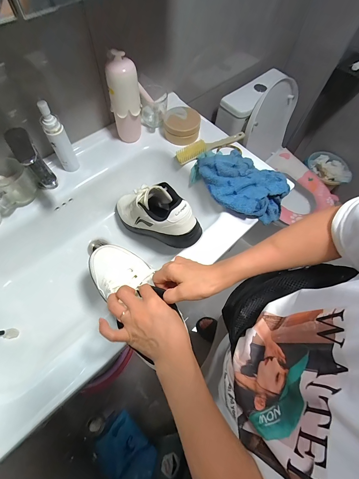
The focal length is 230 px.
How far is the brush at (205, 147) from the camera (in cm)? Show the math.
Opposite edges: (177, 160), (243, 132)
Actual span parallel to the image plane ≈ 20.8 cm
Span in pixels = sqrt((243 - 177)^2 + (160 - 132)^2) = 72 px
Distance = focal length * actual span / span in pixels = 230 * 20.8 / 72 = 66.4 cm
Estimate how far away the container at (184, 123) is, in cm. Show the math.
Opposite edges: (181, 106), (181, 146)
Actual span parallel to the image plane ≈ 11.7 cm
Span in pixels = 146 - 106 = 40 px
Distance = focal length * actual span / span in pixels = 230 * 11.7 / 40 = 67.3 cm
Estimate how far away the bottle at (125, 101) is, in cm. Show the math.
Opposite edges: (118, 50), (131, 143)
Actual span parallel to the image plane ≈ 24.2 cm
Span in pixels = sqrt((131 - 118)^2 + (143 - 50)^2) = 94 px
Distance = focal length * actual span / span in pixels = 230 * 24.2 / 94 = 59.2 cm
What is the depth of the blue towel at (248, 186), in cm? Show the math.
Opposite edges: (195, 163), (281, 209)
Actual span parallel to the image plane ≈ 25.3 cm
Span in pixels = sqrt((281 - 195)^2 + (209 - 163)^2) = 98 px
Distance = focal length * actual span / span in pixels = 230 * 25.3 / 98 = 59.4 cm
